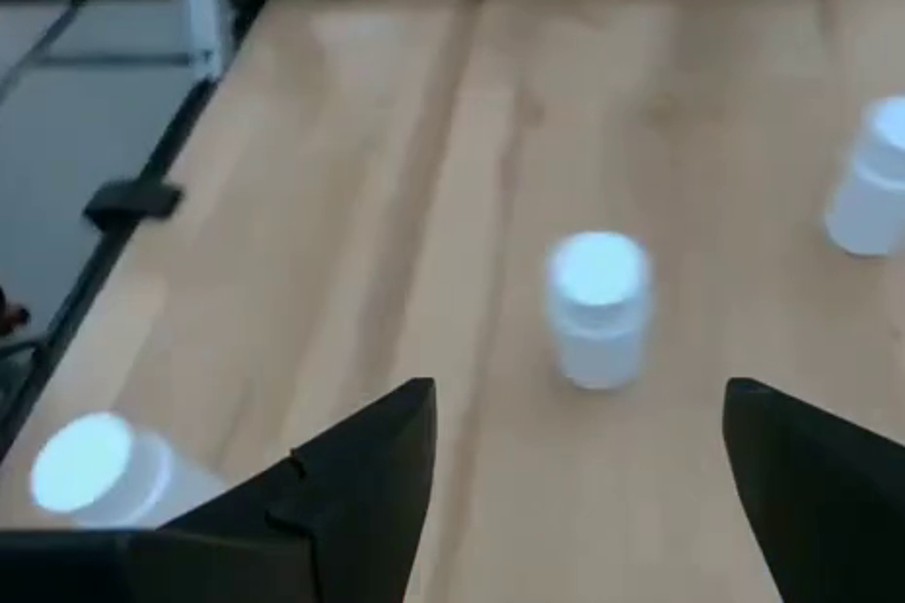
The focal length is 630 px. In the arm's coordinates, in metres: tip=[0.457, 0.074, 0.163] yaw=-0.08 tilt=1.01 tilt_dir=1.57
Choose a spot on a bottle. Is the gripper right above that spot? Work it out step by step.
Bottle: at (596, 306)
Going straight down, the gripper lands at: (597, 600)
Error right in the image ≈ 0.007 m
Error up in the image ≈ 0.089 m
Image right, in the arm's axes = (cos(yaw), sin(yaw)) = (cos(-0.08), sin(-0.08)) = (0.997, -0.080)
Image up, in the arm's axes = (-sin(yaw), cos(yaw)) = (0.080, 0.997)
Move = error right * image right + error up * image up = 0.007 * (0.997, -0.080) + 0.089 * (0.080, 0.997) = (0.014, 0.088) m
Target = tip + move = (0.457, 0.074) + (0.014, 0.088) = (0.471, 0.162) m
Length of the move = sqrt(0.014^2 + 0.088^2) = 0.089 m
Lined up (within 0.02 m)? 0.089 >= 0.02, so no
